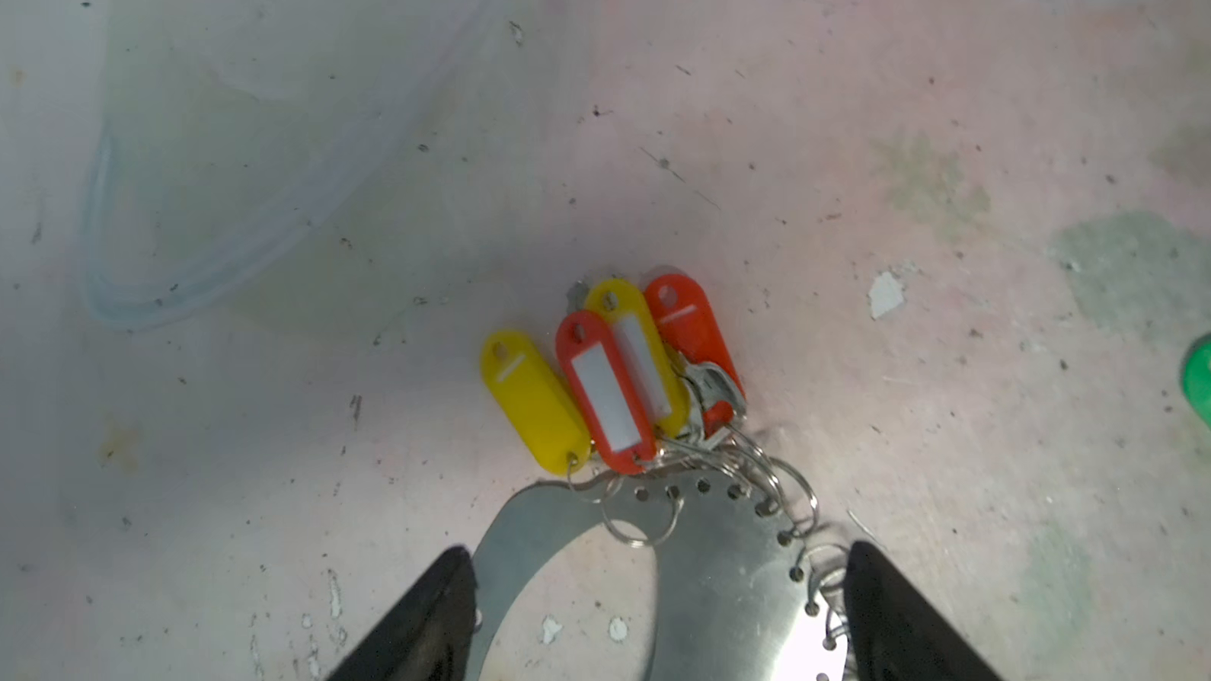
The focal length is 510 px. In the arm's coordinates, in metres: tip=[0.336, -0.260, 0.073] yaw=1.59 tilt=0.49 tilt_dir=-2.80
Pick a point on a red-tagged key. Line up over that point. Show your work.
Red-tagged key: pixel (590, 359)
Going straight down, the gripper lands at: (683, 446)
Gap right in the picture ~ -0.028 m
Gap up in the picture ~ 0.026 m
Picture right, in the arm's axes = (cos(yaw), sin(yaw)) = (cos(1.59), sin(1.59)) = (-0.019, 1.000)
Picture up, in the arm's axes = (-sin(yaw), cos(yaw)) = (-1.000, -0.019)
Move = gap right * picture right + gap up * picture up = -0.028 * (-0.019, 1.000) + 0.026 * (-1.000, -0.019) = (-0.025, -0.028) m
New position = tip + move = (0.336, -0.260) + (-0.025, -0.028) = (0.311, -0.288) m
Distance to move = sqrt((-0.025)**2 + (-0.028)**2) = 0.038 m
Lined up to begin with (within 0.02 m)? 0.038 >= 0.02, so no
